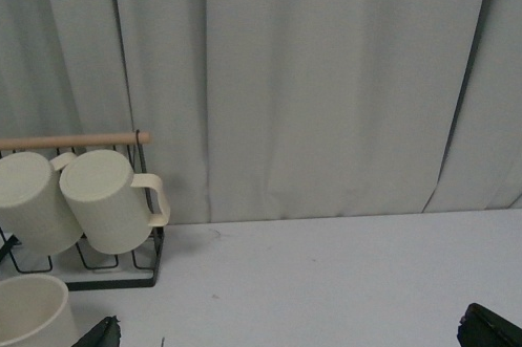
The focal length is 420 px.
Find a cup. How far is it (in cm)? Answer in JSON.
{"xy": [102, 186], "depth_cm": 41.8}
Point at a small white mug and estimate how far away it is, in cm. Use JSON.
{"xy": [20, 189], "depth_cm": 41.4}
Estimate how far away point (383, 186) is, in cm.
61.0
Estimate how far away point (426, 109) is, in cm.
53.4
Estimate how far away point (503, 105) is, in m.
0.532
